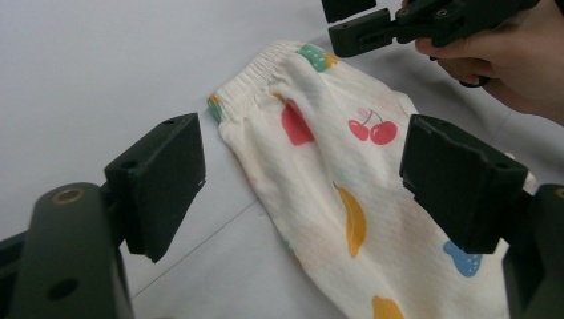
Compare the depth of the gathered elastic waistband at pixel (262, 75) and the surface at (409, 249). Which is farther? The gathered elastic waistband at pixel (262, 75) is deeper.
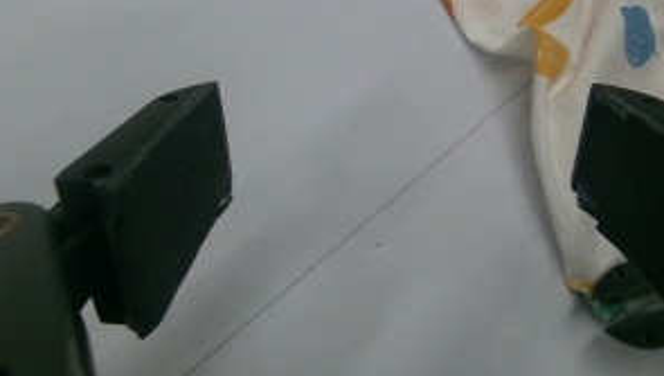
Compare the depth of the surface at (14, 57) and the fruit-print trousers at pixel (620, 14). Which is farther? The fruit-print trousers at pixel (620, 14) is deeper.
